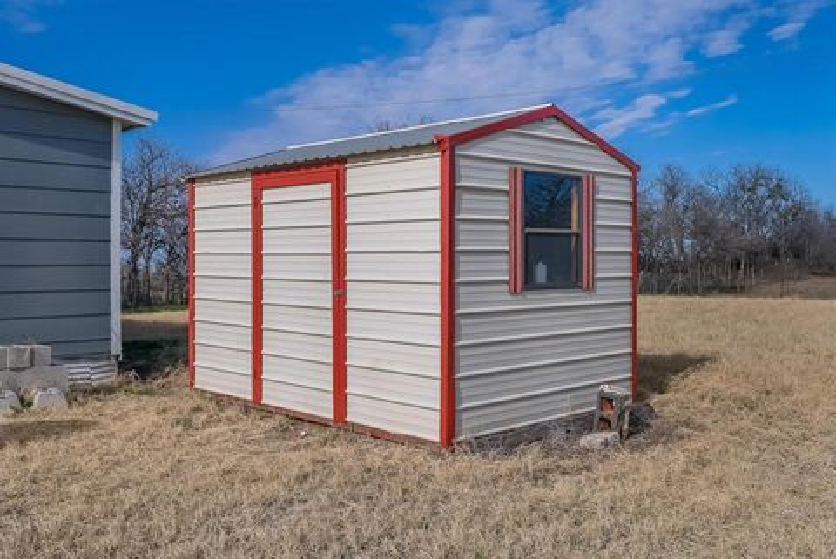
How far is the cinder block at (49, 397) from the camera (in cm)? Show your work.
Endpoints: (32, 401), (67, 400)
Physical size ≈ 31.3 cm
Size in pixels = √((67 − 32)² + (401 − 400)²) = 35 px
Focal length ≈ 750 px
Depth = focal length × physical size / size in pixels = 750 × 31.3 / 35 = 670.7 cm
